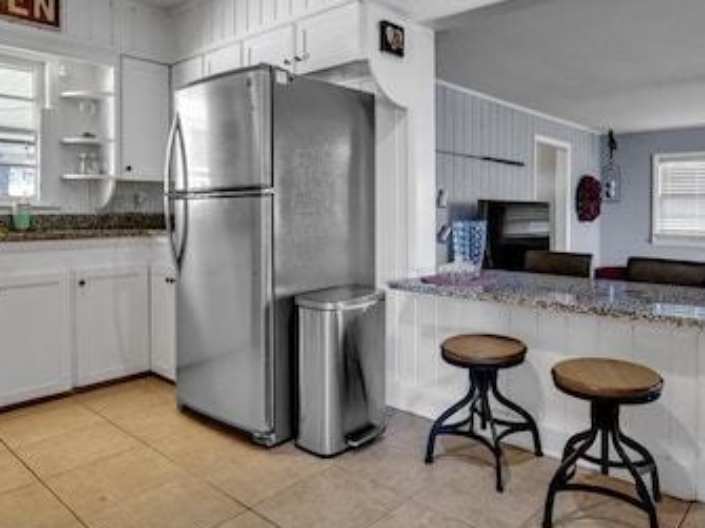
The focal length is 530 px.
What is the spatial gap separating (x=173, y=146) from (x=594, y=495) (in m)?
2.62

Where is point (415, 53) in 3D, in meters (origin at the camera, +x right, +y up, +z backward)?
(0.35, 1.15, -2.75)

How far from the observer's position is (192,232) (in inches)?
115

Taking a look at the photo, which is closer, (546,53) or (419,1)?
(419,1)

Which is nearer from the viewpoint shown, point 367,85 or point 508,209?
point 367,85

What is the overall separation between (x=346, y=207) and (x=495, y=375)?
45.4 inches

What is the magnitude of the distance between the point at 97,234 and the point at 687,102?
5.04 meters

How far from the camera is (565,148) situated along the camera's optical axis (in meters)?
5.96

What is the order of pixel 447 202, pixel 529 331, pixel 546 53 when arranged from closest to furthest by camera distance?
pixel 529 331 → pixel 546 53 → pixel 447 202

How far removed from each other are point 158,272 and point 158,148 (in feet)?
3.10

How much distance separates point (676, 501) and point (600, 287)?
95cm

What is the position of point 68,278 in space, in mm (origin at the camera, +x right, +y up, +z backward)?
(-1668, -61, -3439)

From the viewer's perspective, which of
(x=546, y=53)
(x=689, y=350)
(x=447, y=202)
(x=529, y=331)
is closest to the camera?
(x=689, y=350)

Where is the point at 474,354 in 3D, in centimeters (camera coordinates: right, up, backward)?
(53, -37, -223)

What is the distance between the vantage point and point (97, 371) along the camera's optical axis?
3633 millimetres

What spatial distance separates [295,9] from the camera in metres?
2.87

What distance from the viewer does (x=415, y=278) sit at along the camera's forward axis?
114 inches

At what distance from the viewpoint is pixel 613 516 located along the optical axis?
6.58 ft

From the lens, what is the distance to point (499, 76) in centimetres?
412

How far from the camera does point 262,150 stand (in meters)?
2.52

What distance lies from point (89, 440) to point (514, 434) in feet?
6.92

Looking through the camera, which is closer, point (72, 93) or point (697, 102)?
point (72, 93)

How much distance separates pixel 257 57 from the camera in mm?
3183
